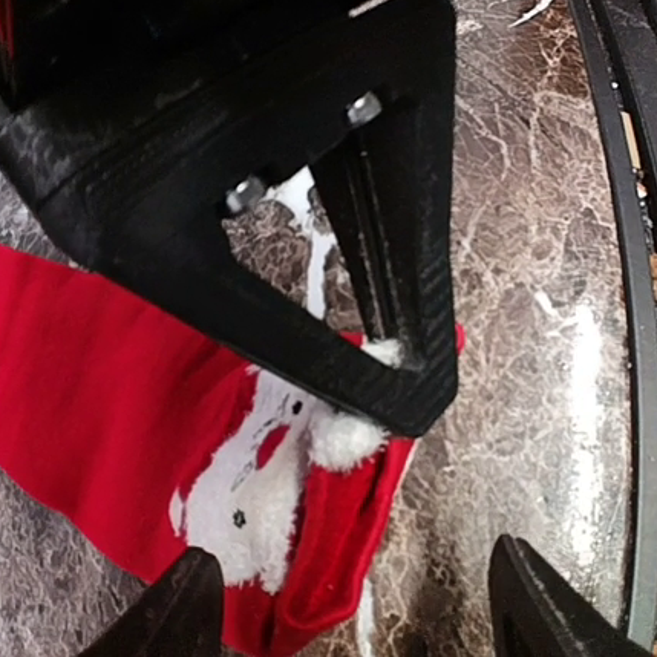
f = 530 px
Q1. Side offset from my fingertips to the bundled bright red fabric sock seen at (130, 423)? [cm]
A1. I'd say 6.7 centimeters left.

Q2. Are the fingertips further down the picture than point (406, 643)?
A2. No.

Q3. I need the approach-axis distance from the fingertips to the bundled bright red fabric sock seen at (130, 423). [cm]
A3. The bundled bright red fabric sock seen at (130, 423) is 5.7 centimeters ahead.

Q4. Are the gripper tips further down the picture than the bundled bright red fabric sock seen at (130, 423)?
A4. Yes.

